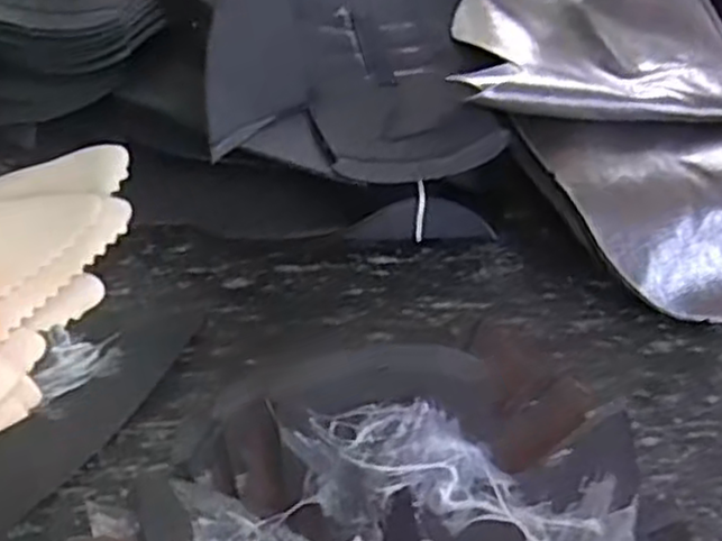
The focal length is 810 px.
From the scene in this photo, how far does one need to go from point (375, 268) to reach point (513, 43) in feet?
0.500

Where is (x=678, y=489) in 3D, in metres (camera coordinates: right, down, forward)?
(0.132, 0.091, 0.348)

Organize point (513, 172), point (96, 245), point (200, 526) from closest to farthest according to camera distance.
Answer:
1. point (200, 526)
2. point (96, 245)
3. point (513, 172)

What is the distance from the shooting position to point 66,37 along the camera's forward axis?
0.368m

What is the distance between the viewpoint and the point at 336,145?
0.367 m

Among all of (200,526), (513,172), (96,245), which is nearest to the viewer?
(200,526)

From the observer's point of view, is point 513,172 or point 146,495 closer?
point 146,495

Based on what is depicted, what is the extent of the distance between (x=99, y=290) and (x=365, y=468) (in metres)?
0.144

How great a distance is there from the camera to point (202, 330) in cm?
35.6

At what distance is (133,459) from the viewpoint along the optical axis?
32.3cm

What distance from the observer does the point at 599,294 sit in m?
0.398

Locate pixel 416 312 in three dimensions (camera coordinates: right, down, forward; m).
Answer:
(0.025, 0.019, 0.377)

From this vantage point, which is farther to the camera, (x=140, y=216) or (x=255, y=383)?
(x=140, y=216)

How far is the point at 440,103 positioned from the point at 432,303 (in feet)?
0.316

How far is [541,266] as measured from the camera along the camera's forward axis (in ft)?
1.346

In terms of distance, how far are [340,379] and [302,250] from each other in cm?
8.5

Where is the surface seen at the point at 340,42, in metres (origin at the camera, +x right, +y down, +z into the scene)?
(-0.010, -0.113, 0.395)

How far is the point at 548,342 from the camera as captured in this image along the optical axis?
0.377 m

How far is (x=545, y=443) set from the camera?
331 millimetres

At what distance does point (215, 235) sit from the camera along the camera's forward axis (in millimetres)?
384

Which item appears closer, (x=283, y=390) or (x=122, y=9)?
(x=283, y=390)

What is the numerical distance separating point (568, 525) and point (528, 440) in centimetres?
3.5

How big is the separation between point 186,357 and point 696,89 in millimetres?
291
